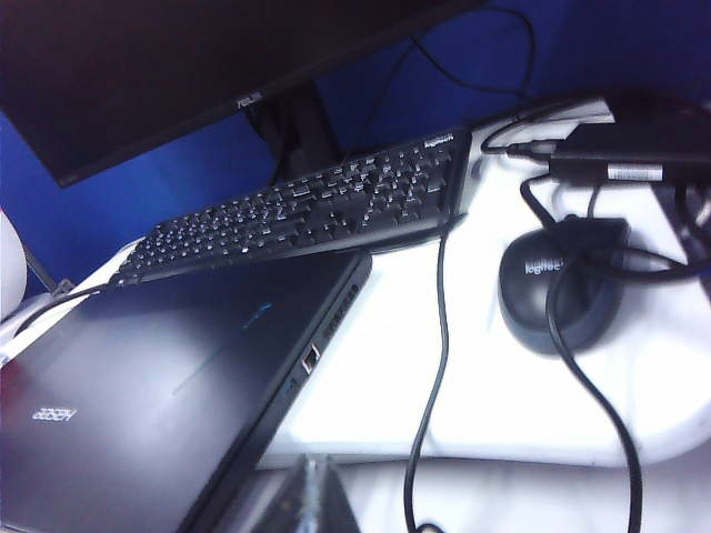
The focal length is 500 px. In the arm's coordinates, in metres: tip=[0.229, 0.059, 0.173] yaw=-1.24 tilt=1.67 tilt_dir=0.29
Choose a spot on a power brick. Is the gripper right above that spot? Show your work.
Power brick: at (633, 149)
Spot straight below the gripper: below the image
Error right in the image ≈ 0.170 m
Error up in the image ≈ 0.276 m
Image right, in the arm's axes = (cos(yaw), sin(yaw)) = (cos(-1.24), sin(-1.24)) = (0.325, -0.946)
Image up, in the arm's axes = (-sin(yaw), cos(yaw)) = (0.946, 0.325)
Move = error right × image right + error up × image up = 0.170 × (0.325, -0.946) + 0.276 × (0.946, 0.325) = (0.316, -0.071) m
Target = tip + move = (0.229, 0.059) + (0.316, -0.071) = (0.545, -0.012) m
Length of the move = √(0.316² + (-0.071)²) = 0.324 m
Lined up (within 0.02 m)? 0.324 ≥ 0.02, so no
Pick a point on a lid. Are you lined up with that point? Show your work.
Lid: at (144, 390)
Spot straight below the gripper: below the image
Error right in the image ≈ -0.184 m
Error up in the image ≈ 0.193 m
Image right, in the arm's axes = (cos(yaw), sin(yaw)) = (cos(-1.24), sin(-1.24)) = (0.325, -0.946)
Image up, in the arm's axes = (-sin(yaw), cos(yaw)) = (0.946, 0.325)
Move = error right × image right + error up × image up = -0.184 × (0.325, -0.946) + 0.193 × (0.946, 0.325) = (0.123, 0.237) m
Target = tip + move = (0.229, 0.059) + (0.123, 0.237) = (0.352, 0.296) m
Length of the move = √(0.123² + 0.237²) = 0.267 m
Lined up (within 0.02 m)? 0.267 ≥ 0.02, so no
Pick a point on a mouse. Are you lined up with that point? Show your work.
Mouse: at (527, 291)
Spot straight below the gripper: below the image
Error right in the image ≈ 0.062 m
Error up in the image ≈ 0.152 m
Image right, in the arm's axes = (cos(yaw), sin(yaw)) = (cos(-1.24), sin(-1.24)) = (0.325, -0.946)
Image up, in the arm's axes = (-sin(yaw), cos(yaw)) = (0.946, 0.325)
Move = error right × image right + error up × image up = 0.062 × (0.325, -0.946) + 0.152 × (0.946, 0.325) = (0.164, -0.009) m
Target = tip + move = (0.229, 0.059) + (0.164, -0.009) = (0.393, 0.050) m
Length of the move = √(0.164² + (-0.009)²) = 0.164 m
Lined up (within 0.02 m)? 0.164 ≥ 0.02, so no
